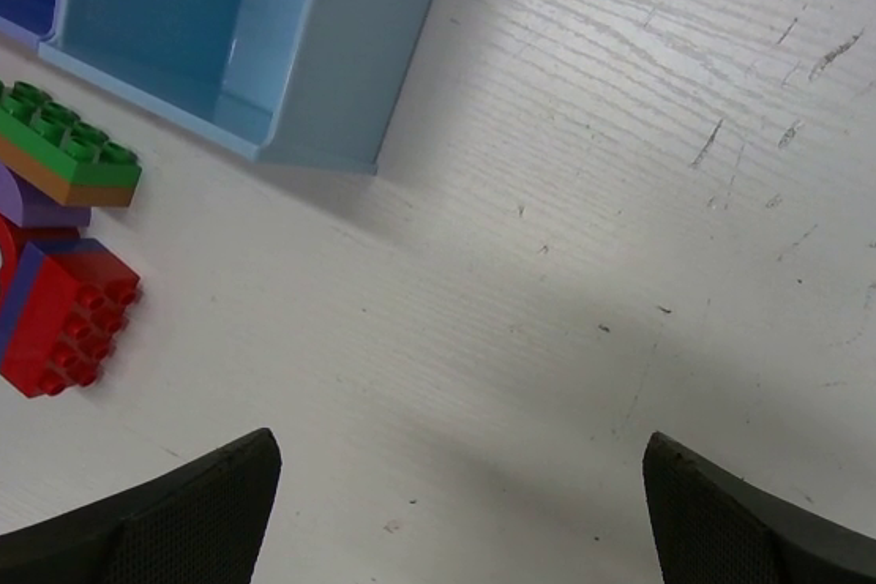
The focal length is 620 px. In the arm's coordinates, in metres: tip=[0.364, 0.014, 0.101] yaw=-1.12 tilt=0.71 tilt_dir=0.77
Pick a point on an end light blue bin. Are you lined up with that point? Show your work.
End light blue bin: pixel (229, 79)
Going straight down, the gripper lands at: (530, 370)
Gap right in the image ~ -0.119 m
Gap up in the image ~ 0.109 m
Image right, in the arm's axes = (cos(yaw), sin(yaw)) = (cos(-1.12), sin(-1.12)) = (0.436, -0.900)
Image up, in the arm's axes = (-sin(yaw), cos(yaw)) = (0.900, 0.436)
Move = gap right * image right + gap up * image up = -0.119 * (0.436, -0.900) + 0.109 * (0.900, 0.436) = (0.046, 0.155) m
Goal = tip + move = (0.364, 0.014) + (0.046, 0.155) = (0.410, 0.169) m
Distance to move = sqrt(0.046**2 + 0.155**2) = 0.162 m
Lined up (within 0.02 m)? 0.162 >= 0.02, so no
